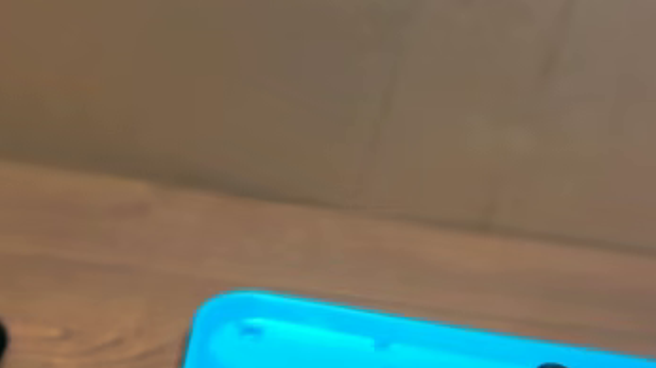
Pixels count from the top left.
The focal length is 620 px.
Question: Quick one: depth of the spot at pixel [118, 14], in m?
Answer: 0.555

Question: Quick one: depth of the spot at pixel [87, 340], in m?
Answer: 0.383

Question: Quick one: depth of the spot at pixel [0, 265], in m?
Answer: 0.430

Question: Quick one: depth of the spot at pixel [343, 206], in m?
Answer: 0.666

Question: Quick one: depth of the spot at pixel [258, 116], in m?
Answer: 0.613

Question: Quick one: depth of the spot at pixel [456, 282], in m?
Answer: 0.578

